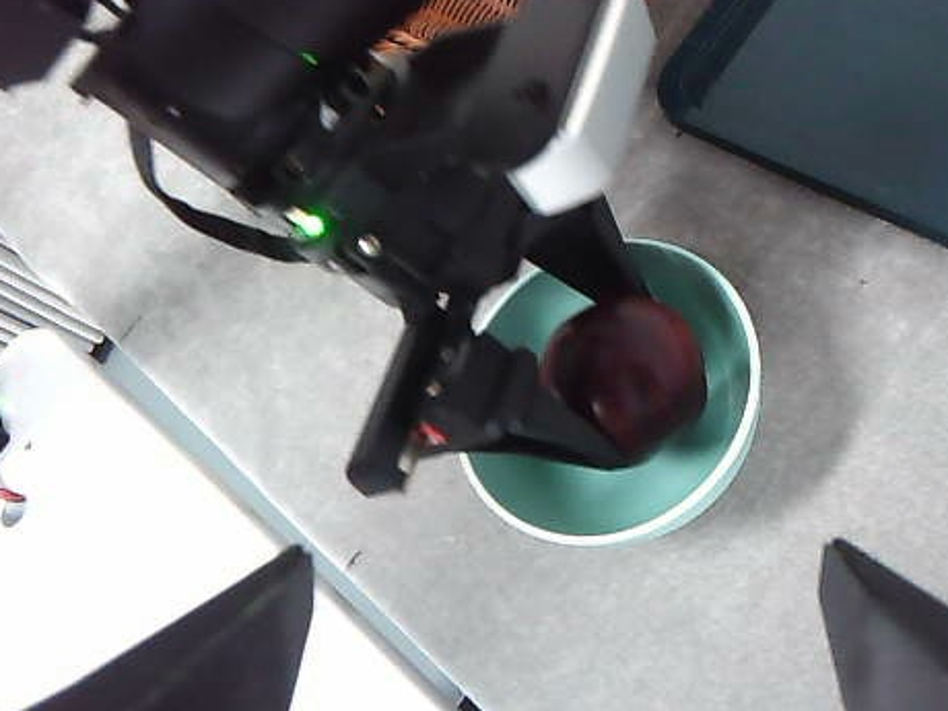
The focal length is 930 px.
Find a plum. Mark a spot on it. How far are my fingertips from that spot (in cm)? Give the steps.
Where the fingertips would meet: at (574, 572), depth: about 12.3 cm
Plum: at (625, 363), depth: about 31.5 cm
Forward = object depth - fingertip depth = 31.5 - 12.3 = 19.2 cm
Right of the fingertips: about 1.9 cm
Down from the fingertips: about -2.5 cm
Distance = sqrt(forward^2 + right^2 + down^2) = sqrt(19.2^2 + 1.9^2 + (-2.5)^2) = 19.5 cm
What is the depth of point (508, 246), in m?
0.271
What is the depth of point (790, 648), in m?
0.332
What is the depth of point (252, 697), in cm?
10.2
